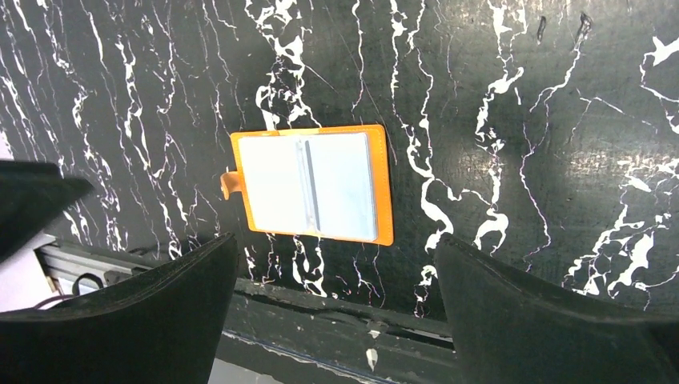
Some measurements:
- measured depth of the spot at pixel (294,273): 37 cm
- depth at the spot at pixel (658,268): 22 cm
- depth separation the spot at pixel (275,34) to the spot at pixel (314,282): 8 cm
